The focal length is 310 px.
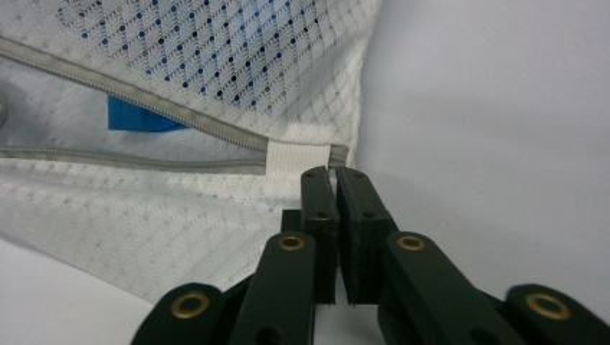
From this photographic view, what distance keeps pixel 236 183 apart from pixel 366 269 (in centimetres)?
7.4

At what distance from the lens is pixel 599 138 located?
0.115m

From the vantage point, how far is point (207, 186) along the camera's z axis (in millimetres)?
135

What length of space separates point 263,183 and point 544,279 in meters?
0.101

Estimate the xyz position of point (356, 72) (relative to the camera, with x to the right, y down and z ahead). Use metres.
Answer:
(0.020, -0.039, 0.120)

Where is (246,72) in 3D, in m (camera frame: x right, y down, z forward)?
(-0.022, -0.038, 0.118)

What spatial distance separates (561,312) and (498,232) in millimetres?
55

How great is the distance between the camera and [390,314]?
0.072 metres

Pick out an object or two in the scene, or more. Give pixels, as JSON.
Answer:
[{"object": "zipper", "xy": [137, 101]}]

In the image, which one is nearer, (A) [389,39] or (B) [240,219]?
(B) [240,219]

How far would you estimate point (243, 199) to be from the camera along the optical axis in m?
0.131

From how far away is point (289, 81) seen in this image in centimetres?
11.5

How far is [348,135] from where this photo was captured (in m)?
0.116

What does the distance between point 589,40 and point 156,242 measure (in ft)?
0.673

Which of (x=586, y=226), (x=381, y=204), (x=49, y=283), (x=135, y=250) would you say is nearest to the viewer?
(x=381, y=204)

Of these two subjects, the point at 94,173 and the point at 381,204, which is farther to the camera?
the point at 94,173

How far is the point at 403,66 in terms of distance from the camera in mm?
145

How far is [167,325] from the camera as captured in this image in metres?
0.051
